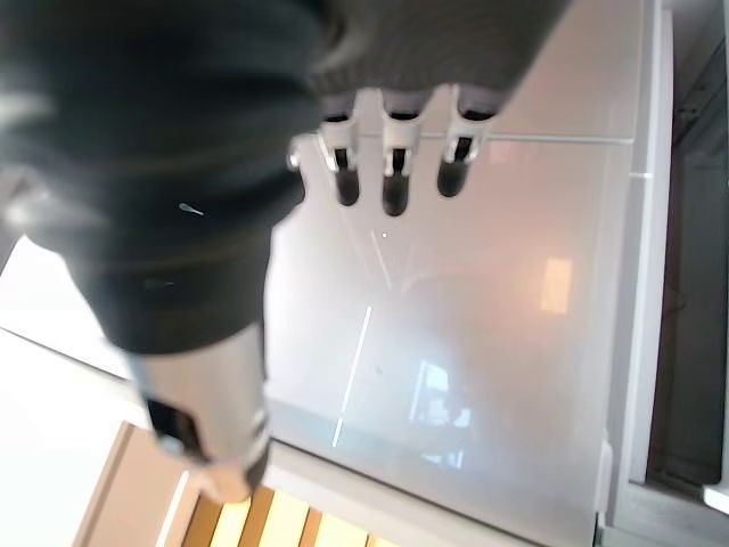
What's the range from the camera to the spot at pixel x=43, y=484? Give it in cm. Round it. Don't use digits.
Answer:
Sixty-three centimetres
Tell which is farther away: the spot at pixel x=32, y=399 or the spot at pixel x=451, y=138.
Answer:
The spot at pixel x=32, y=399
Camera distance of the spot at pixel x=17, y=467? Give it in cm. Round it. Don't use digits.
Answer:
Sixty-five centimetres
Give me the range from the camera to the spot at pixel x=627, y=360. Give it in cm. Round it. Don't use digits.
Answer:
Thirty-six centimetres
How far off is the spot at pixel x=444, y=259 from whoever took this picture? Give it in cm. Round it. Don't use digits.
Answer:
Forty-two centimetres
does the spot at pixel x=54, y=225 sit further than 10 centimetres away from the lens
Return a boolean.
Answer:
False
